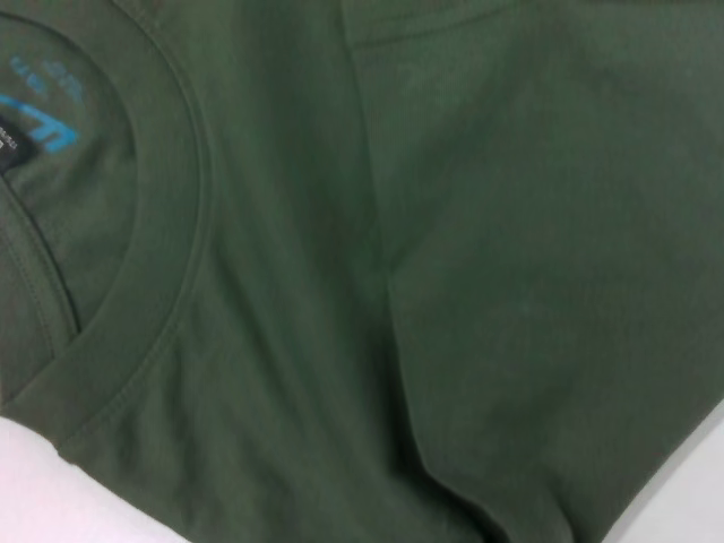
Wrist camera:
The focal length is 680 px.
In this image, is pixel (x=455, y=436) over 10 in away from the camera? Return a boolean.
False
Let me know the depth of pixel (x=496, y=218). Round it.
About 0.23 m.
